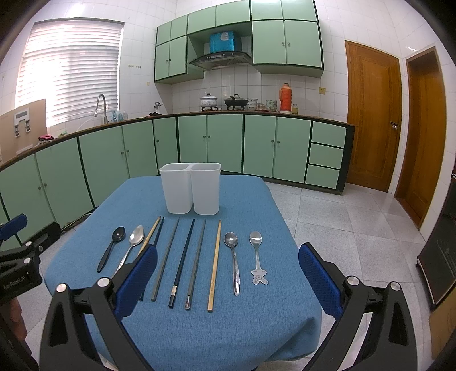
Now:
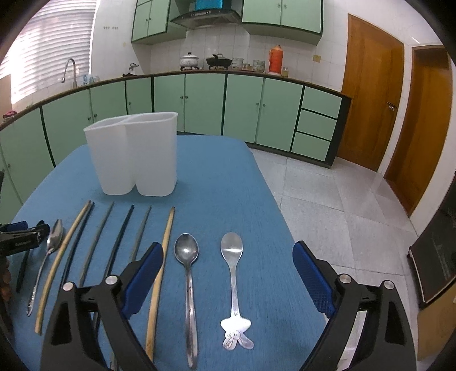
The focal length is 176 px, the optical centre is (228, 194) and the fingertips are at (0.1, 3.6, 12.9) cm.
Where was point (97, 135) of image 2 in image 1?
[168, 176]
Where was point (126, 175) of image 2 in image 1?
[187, 202]
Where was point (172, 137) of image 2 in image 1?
[218, 180]
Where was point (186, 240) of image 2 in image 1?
[230, 235]
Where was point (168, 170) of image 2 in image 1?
[215, 199]
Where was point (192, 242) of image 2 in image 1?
[234, 236]
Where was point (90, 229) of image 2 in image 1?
[165, 233]
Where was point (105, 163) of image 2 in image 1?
[175, 192]
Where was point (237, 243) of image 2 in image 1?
[258, 236]
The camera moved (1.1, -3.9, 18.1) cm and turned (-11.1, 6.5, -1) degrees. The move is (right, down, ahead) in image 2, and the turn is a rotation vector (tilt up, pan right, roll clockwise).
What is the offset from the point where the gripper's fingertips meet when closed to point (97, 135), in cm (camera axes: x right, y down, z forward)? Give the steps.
Match in image 1: (168, 176)
Lens distortion: too large to triangulate
Depth by eye ≈ 19.0 cm
Right of the camera ≈ -18.8 cm
Down from the camera ≈ -8.4 cm
From the fingertips = (right, down, depth) - fingertips = (-18.8, -8.4, 19.0) - (0.1, 3.6, 12.9) = (-18.9, -12.0, 6.1) cm
Between the fingers? no
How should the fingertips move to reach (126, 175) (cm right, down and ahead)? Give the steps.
Match in image 1: (187, 202)
Lens distortion: too large to triangulate
Depth by eye ≈ 24.6 cm
Right of the camera ≈ -16.4 cm
Down from the camera ≈ -2.9 cm
From the fingertips = (right, down, depth) - fingertips = (-16.4, -2.9, 24.6) - (0.1, 3.6, 12.9) = (-16.5, -6.5, 11.7) cm
Between the fingers? no
